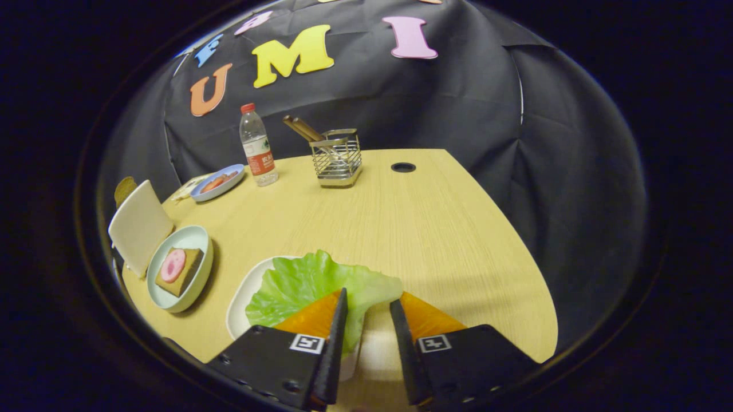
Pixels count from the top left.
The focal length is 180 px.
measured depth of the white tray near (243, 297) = 13.9 cm
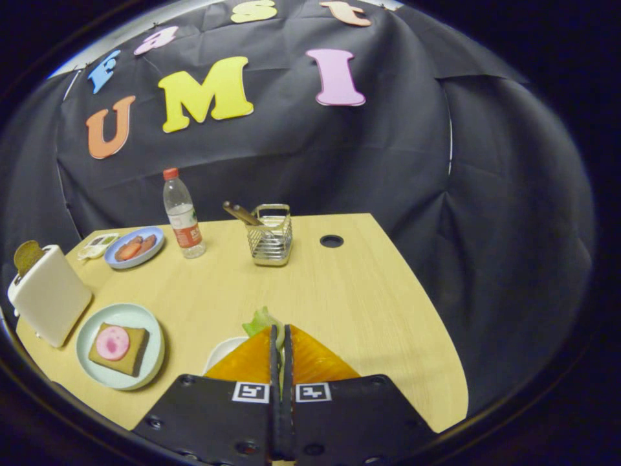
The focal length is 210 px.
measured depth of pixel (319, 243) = 48.5 cm
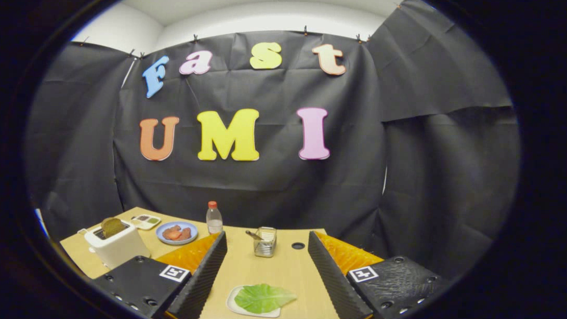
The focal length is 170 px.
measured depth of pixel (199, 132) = 86.1 cm
